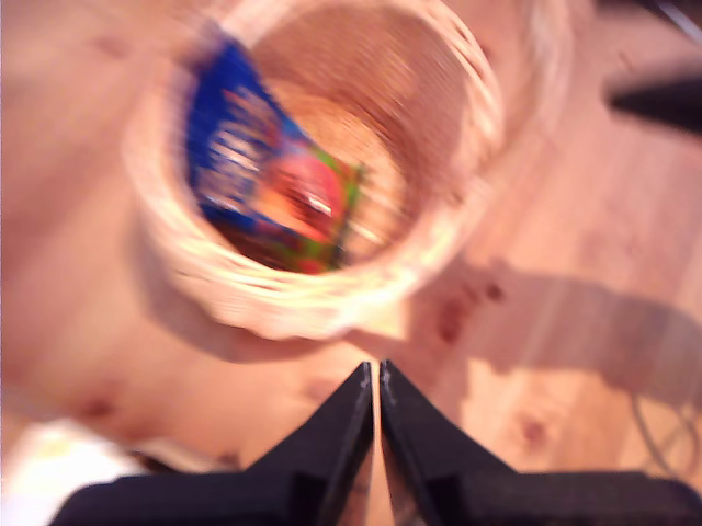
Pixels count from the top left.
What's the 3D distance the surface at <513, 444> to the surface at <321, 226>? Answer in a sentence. From the surface at <513, 444> to the surface at <321, 226> it is 20.2 cm.
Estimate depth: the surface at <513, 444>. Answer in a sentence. The range from the camera to the surface at <513, 444> is 34.8 cm.
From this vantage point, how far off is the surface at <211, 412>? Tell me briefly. The depth of the surface at <211, 412> is 32.5 cm.
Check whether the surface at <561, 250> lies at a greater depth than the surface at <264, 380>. yes
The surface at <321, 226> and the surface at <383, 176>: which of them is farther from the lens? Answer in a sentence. Between the surface at <321, 226> and the surface at <383, 176>, the more distant from the lens is the surface at <383, 176>.
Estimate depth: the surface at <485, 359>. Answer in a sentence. From the lens, the surface at <485, 359> is about 36.3 cm away.
